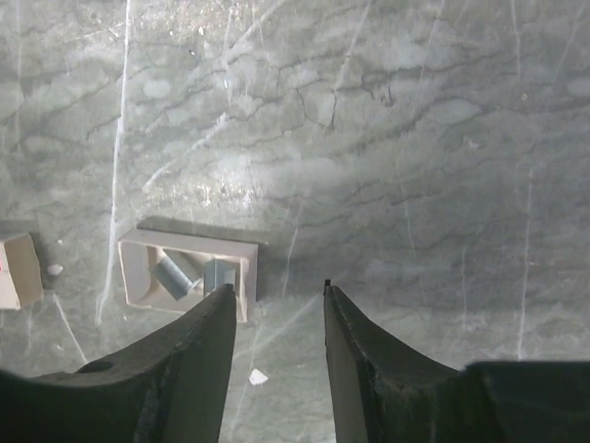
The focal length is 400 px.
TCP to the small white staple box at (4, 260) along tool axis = 1.7 centimetres.
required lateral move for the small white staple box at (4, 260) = Left.
